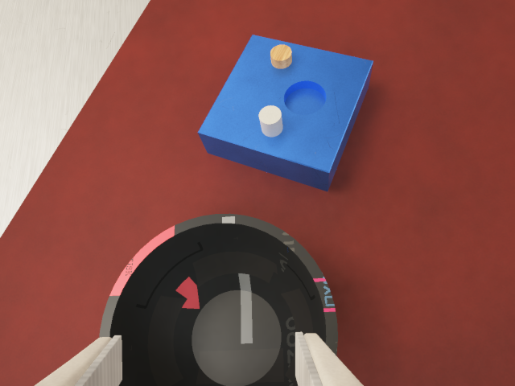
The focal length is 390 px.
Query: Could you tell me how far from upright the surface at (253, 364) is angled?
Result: around 90°
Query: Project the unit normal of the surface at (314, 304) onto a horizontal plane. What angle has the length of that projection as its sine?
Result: around 76°
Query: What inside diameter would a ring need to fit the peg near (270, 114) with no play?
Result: around 1.2 centimeters
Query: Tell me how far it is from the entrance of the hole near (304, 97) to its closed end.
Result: around 0.6 centimeters
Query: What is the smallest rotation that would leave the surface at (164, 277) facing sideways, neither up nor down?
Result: around 19°
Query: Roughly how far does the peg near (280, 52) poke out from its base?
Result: around 0.7 centimeters
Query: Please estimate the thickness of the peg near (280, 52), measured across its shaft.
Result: around 1.2 centimeters
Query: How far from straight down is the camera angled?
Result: around 26°
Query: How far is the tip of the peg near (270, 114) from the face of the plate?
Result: around 1.2 centimeters
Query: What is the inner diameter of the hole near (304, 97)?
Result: around 2.4 centimeters
